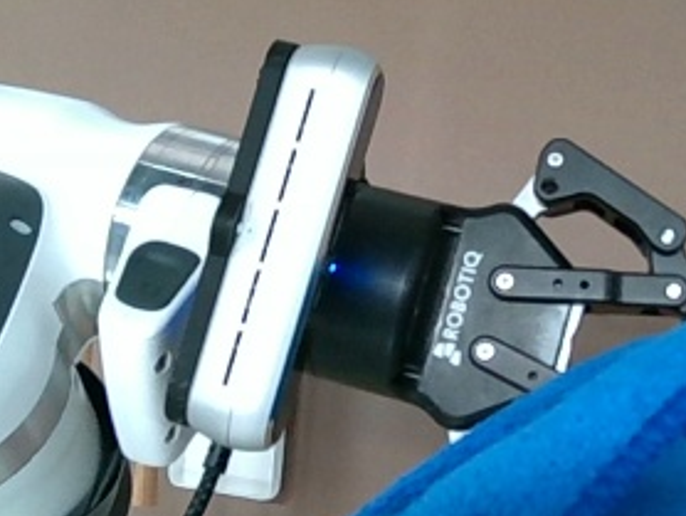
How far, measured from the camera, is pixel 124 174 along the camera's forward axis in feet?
1.058

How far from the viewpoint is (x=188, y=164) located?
12.68 inches

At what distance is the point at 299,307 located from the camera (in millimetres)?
296

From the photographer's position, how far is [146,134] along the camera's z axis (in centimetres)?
33.7

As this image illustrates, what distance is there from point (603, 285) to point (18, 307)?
0.184 metres

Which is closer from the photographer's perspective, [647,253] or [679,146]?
[647,253]

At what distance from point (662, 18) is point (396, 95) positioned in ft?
0.624

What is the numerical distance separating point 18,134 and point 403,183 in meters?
0.357

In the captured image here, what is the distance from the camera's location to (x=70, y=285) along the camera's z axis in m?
0.323

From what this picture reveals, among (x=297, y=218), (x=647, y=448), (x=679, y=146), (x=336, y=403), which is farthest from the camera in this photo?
(x=336, y=403)

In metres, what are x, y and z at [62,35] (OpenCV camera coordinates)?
(-0.269, -0.213, 0.939)

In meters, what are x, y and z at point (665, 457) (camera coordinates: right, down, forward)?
(0.060, 0.037, 0.174)

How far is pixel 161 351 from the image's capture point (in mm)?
301

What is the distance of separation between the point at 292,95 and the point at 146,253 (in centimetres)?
6.8

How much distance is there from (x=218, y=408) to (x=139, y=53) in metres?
0.625

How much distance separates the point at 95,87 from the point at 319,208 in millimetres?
650

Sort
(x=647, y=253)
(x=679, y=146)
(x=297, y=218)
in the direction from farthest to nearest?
(x=679, y=146) → (x=647, y=253) → (x=297, y=218)

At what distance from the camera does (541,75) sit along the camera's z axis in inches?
23.78

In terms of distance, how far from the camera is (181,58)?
823mm

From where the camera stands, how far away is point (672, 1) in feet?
1.831

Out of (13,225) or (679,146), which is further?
(679,146)

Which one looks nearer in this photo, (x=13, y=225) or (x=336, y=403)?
(x=13, y=225)

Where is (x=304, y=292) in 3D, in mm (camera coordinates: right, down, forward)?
(-12, 11, 296)
